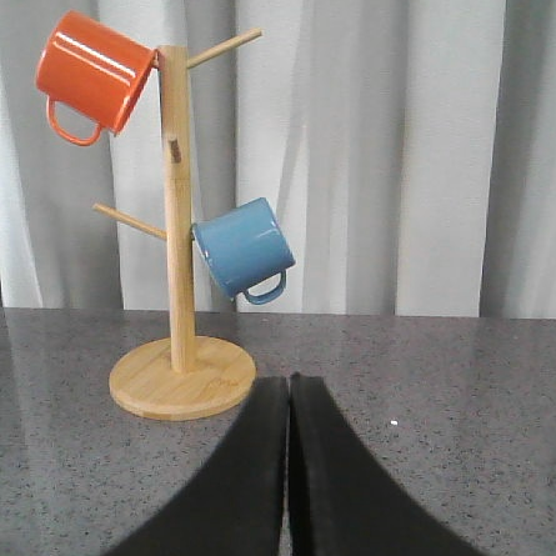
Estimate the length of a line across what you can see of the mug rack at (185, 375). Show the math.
Actual span ~ 29.2 cm
Edge pixels: (172, 419), (179, 47)
Apparent span = sqrt((179 - 172)**2 + (419 - 47)**2) = 372 px
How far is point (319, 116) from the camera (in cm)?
62.2
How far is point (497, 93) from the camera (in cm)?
60.8
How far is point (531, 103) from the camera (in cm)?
63.2
